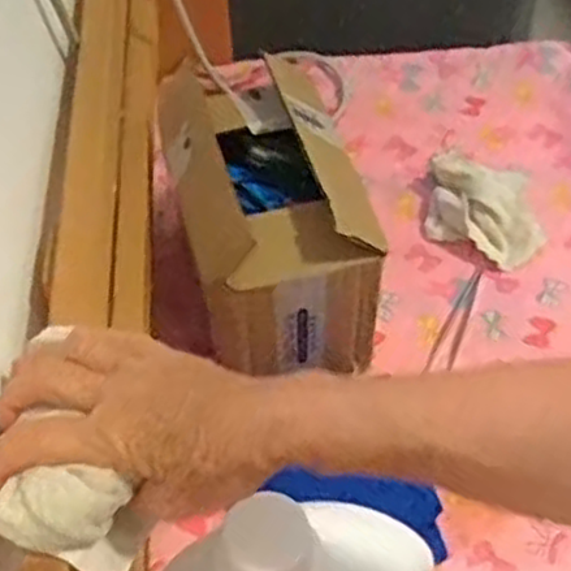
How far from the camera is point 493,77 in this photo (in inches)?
40.99

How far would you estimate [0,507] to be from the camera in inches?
15.64

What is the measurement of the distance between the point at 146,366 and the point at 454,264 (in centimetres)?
51.7

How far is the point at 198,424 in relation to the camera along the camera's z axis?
38.1 centimetres

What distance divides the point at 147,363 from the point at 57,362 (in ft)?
0.14

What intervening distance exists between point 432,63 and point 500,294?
330mm

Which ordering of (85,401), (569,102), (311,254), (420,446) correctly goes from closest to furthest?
1. (420,446)
2. (85,401)
3. (311,254)
4. (569,102)

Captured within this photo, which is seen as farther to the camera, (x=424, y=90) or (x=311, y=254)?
(x=424, y=90)

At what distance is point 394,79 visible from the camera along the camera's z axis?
1042 mm

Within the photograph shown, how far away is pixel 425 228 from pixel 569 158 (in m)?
0.20

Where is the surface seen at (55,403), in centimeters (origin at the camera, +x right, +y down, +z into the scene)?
(-10.7, 5.5, 41.8)

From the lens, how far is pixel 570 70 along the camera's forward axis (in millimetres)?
1032

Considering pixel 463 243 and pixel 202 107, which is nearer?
pixel 202 107

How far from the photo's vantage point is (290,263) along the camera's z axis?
69.6cm

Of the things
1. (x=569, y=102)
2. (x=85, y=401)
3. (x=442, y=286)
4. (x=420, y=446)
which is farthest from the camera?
(x=569, y=102)

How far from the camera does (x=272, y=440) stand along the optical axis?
1.208ft

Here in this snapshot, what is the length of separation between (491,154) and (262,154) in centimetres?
33.7

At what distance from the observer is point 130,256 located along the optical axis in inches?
29.36

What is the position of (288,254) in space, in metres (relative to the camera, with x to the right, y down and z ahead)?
(0.002, -0.024, 0.697)

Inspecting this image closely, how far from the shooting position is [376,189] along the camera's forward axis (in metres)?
0.97

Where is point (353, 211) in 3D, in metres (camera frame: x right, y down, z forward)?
(0.051, -0.055, 0.680)

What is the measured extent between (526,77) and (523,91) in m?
0.02

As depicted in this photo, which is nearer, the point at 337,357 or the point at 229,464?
the point at 229,464
